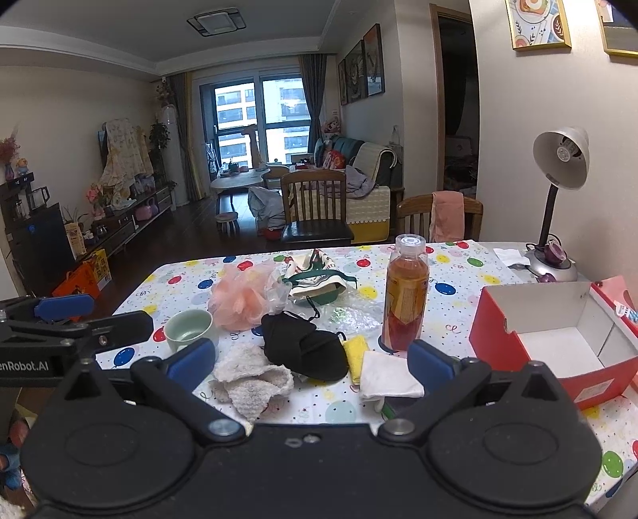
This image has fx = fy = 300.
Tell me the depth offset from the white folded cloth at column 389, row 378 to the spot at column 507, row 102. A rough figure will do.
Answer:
Approximately 46 centimetres.
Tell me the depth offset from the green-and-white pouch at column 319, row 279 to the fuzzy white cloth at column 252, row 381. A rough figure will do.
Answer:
Approximately -21 centimetres.
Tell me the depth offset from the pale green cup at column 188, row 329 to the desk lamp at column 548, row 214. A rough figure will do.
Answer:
Approximately 13 centimetres.
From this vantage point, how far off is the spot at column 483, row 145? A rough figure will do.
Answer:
104 centimetres or so.
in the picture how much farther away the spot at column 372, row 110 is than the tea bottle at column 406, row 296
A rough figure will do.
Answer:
216 centimetres behind.
